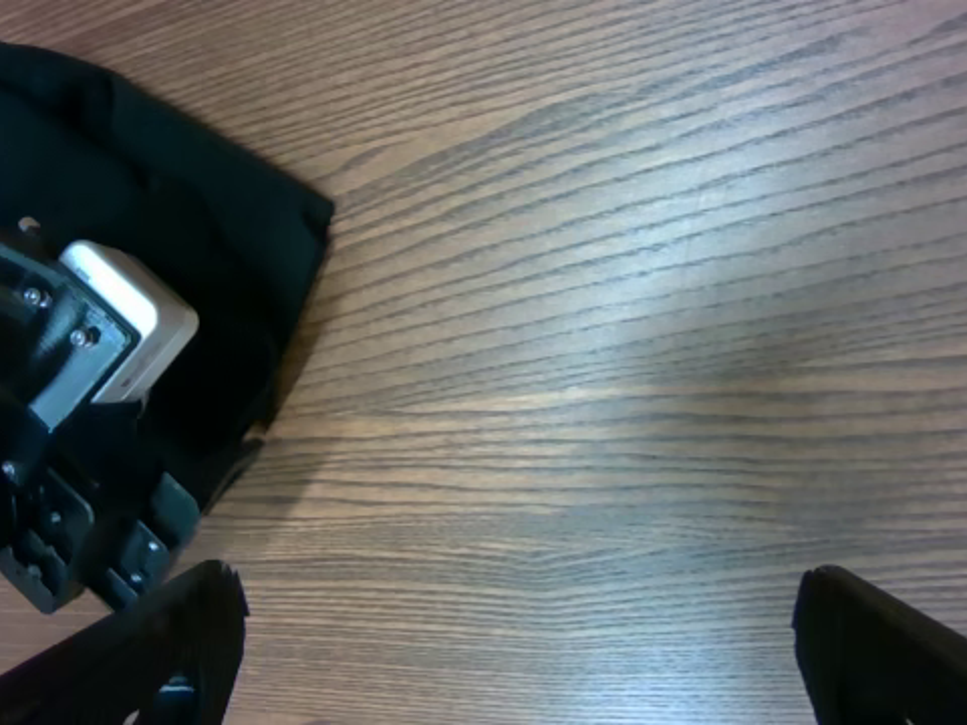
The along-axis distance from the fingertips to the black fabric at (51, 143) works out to 10.4 in.
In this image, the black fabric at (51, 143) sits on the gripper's left.
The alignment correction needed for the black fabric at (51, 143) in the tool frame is 9.2 in left and 1.4 in up.
